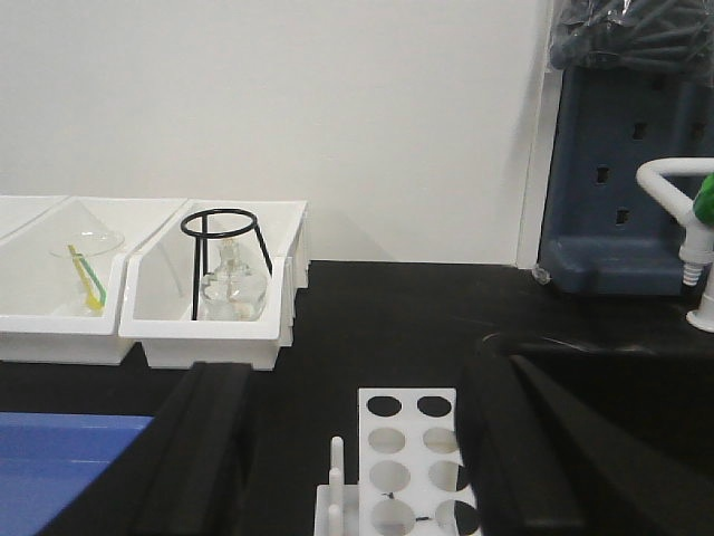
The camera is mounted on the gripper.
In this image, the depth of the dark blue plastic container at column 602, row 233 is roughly 74 cm.
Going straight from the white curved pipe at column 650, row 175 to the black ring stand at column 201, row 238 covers 45 cm.
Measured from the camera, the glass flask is 62 cm away.
